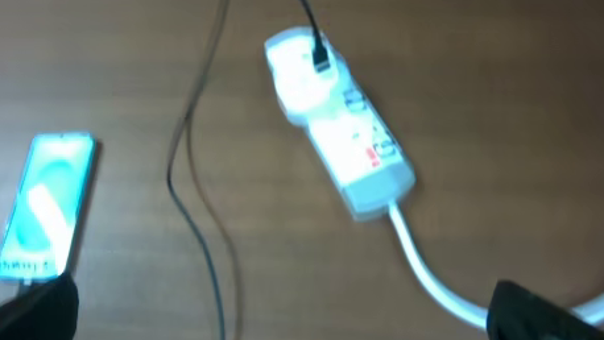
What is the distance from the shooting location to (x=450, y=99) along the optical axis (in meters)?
0.445

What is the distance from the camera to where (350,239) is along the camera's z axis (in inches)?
15.27

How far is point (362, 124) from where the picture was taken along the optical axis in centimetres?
40.8

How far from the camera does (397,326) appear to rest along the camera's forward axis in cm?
35.7

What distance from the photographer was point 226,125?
443 millimetres

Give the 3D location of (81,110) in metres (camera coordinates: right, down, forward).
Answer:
(-0.245, -0.066, 0.460)

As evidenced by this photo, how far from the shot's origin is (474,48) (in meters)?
0.472

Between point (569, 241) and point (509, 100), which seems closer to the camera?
point (569, 241)

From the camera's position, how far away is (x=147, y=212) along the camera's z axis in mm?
406

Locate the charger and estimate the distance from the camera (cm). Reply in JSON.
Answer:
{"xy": [303, 77], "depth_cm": 39.3}

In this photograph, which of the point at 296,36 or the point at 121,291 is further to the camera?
the point at 296,36

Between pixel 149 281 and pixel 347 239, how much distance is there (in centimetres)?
17.9

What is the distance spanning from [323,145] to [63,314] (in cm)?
32.4

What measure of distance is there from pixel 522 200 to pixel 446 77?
14.8cm

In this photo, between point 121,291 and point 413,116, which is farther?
point 413,116

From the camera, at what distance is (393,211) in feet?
1.261

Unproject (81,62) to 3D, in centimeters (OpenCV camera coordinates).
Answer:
(-26.2, -12.7, 48.8)

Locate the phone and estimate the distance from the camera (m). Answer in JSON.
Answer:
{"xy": [49, 208], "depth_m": 0.404}

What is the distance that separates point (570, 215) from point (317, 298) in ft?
0.773
